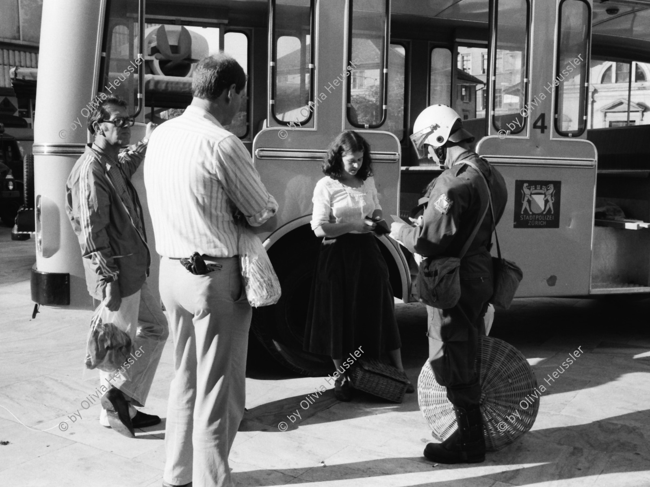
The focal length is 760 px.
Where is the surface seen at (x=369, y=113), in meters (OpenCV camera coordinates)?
(0.32, -0.94, 5.47)

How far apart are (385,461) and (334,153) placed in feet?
6.36

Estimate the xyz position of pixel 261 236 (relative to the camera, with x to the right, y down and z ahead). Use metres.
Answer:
(-0.44, -0.05, 5.28)

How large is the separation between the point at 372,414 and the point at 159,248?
6.97ft

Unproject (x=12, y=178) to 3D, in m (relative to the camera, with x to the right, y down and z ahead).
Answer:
(-6.74, -1.40, 16.35)

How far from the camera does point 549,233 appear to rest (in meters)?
5.90

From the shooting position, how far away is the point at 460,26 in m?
7.24

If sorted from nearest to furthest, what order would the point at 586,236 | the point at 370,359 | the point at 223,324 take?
1. the point at 223,324
2. the point at 370,359
3. the point at 586,236

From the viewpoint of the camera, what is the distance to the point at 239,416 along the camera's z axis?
3405 mm

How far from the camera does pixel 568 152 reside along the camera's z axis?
5918mm

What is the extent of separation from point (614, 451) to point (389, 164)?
2.43 metres

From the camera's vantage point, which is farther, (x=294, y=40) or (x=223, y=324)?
(x=294, y=40)

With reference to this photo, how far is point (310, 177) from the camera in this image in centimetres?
532

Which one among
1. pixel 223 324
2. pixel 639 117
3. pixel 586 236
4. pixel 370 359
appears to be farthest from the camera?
pixel 639 117

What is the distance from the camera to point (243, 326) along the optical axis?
331 centimetres

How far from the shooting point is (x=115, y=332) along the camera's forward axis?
156 inches

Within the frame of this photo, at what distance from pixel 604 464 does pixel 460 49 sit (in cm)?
459

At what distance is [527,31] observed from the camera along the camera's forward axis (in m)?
5.80

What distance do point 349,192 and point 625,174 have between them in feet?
9.87

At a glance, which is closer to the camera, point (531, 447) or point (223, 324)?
point (223, 324)

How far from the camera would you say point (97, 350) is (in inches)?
153

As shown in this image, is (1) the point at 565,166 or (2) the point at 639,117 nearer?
(1) the point at 565,166

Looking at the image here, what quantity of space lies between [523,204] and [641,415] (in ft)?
5.89
